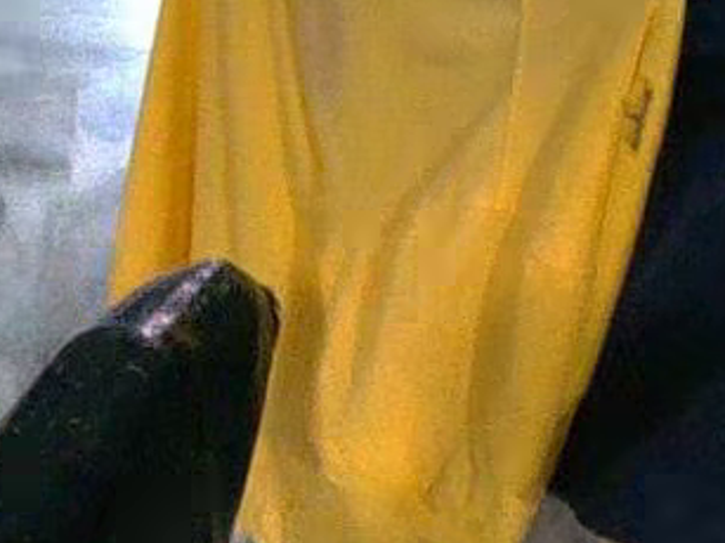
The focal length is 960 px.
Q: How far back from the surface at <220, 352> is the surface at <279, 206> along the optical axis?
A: Around 43.2 cm.
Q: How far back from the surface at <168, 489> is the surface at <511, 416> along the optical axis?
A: Around 33.5 cm.
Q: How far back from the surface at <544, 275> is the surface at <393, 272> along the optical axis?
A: Around 6.2 cm.
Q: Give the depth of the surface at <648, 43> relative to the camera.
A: Around 33.0 cm.
